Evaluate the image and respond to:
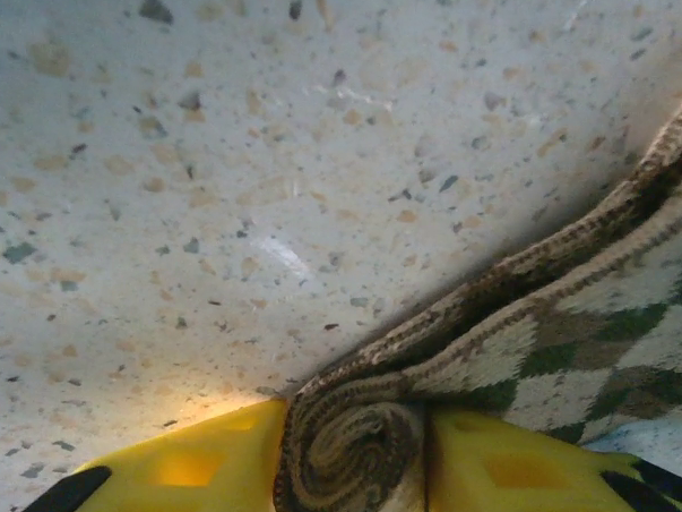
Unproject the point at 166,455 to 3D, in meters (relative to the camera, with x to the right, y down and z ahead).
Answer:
(-0.027, 0.031, 0.067)

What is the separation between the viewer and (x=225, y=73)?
48 mm

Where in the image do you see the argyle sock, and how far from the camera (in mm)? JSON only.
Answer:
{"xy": [550, 342], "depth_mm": 79}

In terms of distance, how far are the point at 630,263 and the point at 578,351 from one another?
0.89 inches

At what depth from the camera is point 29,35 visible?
4.2cm

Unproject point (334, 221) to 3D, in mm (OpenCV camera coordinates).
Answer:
(-1, -5, 64)

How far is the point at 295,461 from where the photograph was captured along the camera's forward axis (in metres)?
0.081

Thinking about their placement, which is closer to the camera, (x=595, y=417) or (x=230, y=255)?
(x=230, y=255)

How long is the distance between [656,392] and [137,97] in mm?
124

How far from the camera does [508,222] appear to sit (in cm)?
7.2

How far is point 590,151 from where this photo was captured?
0.066m

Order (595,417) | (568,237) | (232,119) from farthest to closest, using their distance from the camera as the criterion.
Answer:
(595,417)
(568,237)
(232,119)

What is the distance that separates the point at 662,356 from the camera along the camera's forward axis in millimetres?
92

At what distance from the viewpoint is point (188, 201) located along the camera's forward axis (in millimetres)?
57

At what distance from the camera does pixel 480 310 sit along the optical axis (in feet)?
0.254

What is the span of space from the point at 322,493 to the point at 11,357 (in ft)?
0.183

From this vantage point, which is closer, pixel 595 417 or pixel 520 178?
pixel 520 178

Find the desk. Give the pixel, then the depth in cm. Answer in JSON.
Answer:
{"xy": [268, 160], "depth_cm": 5.6}

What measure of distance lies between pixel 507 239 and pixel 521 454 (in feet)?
0.113
